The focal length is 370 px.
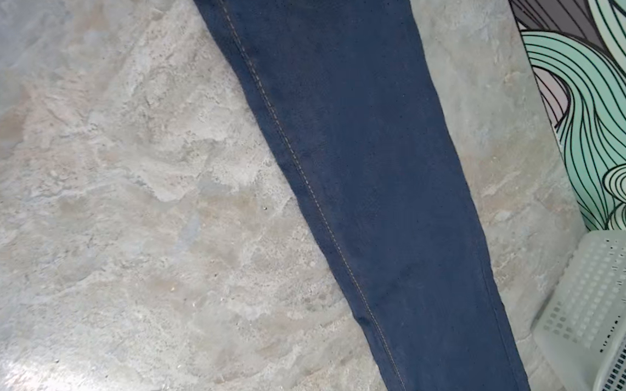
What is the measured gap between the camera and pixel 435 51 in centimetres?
34.4

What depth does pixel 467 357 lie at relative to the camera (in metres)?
0.50

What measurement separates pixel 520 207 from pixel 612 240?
214mm

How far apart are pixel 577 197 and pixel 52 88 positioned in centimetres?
70.6

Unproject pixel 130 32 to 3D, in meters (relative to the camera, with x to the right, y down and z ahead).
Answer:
(-0.103, -0.086, 0.200)

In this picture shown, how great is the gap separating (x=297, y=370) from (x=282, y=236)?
124 mm

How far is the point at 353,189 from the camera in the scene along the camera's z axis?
0.32 meters

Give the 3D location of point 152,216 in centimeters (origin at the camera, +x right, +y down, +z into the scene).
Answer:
(-10.3, 1.3, 22.9)

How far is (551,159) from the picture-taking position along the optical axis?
0.52 m

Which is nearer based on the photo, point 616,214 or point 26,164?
point 26,164

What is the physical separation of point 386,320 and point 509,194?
0.742 ft

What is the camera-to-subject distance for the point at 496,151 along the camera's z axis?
17.20 inches

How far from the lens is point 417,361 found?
435 millimetres

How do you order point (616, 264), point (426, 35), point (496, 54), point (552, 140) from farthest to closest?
point (616, 264) > point (552, 140) > point (496, 54) > point (426, 35)

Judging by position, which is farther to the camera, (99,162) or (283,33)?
(283,33)

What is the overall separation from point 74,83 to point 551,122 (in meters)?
0.57

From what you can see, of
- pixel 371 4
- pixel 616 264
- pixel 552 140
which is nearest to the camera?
pixel 371 4

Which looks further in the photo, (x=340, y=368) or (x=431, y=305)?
(x=431, y=305)

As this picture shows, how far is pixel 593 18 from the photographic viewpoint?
1.284 ft

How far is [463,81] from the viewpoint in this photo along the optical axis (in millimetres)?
376

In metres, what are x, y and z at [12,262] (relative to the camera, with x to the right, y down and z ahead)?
(-0.165, 0.035, 0.190)

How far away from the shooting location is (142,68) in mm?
208

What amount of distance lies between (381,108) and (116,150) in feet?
0.69
